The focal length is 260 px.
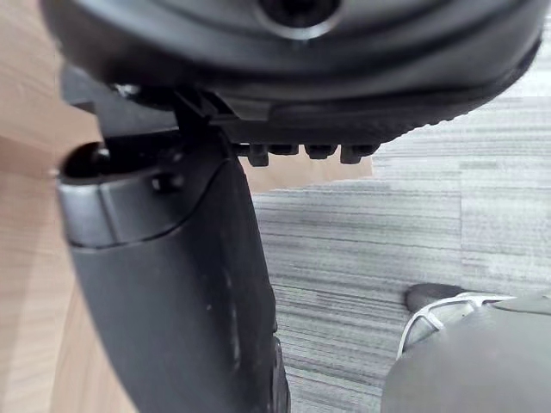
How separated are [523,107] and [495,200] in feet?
0.626

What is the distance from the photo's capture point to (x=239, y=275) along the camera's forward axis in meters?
0.066

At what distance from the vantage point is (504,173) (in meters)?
0.492

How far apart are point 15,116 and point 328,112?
14.32 inches

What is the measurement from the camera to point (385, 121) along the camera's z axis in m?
0.070

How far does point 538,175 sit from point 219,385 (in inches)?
25.37

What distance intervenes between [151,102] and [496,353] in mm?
213

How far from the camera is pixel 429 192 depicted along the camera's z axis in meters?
0.532

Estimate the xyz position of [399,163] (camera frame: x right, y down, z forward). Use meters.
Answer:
(0.251, -0.101, 0.560)

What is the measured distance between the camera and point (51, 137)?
30.9 centimetres

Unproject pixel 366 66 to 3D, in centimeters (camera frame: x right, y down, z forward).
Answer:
(1.6, -2.8, 5.0)

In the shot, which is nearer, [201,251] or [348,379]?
[201,251]

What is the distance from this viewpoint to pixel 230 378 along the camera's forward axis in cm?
6.3

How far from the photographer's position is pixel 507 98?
0.509 metres

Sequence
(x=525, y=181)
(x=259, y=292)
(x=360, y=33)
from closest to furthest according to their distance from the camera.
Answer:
(x=360, y=33) → (x=259, y=292) → (x=525, y=181)

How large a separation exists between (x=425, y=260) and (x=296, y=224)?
0.277 metres

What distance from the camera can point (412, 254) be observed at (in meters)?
0.524

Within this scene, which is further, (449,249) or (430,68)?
(449,249)

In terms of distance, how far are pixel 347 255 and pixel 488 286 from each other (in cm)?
25.4

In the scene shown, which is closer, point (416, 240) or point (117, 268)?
point (117, 268)

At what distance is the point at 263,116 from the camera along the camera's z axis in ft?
0.209

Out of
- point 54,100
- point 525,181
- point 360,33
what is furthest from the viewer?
point 525,181

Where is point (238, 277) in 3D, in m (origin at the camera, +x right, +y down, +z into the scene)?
(-0.011, 0.017, 0.066)
